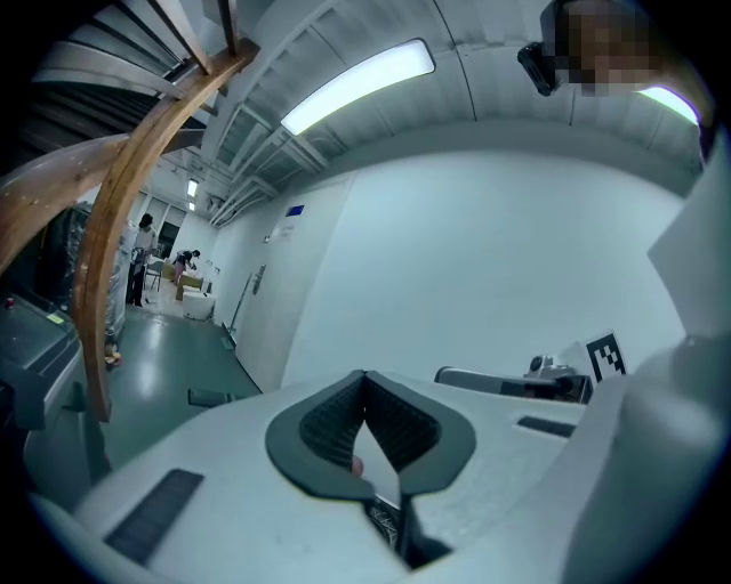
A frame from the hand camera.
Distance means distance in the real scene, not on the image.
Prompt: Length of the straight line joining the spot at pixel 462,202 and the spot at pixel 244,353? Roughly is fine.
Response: about 231cm

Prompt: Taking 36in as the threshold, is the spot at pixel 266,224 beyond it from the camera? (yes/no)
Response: yes

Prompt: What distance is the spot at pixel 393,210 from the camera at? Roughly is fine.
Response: about 105cm

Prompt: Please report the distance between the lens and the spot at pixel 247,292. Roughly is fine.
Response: about 197cm

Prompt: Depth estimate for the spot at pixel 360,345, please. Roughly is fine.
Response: about 92cm

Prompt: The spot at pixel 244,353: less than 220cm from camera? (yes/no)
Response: yes

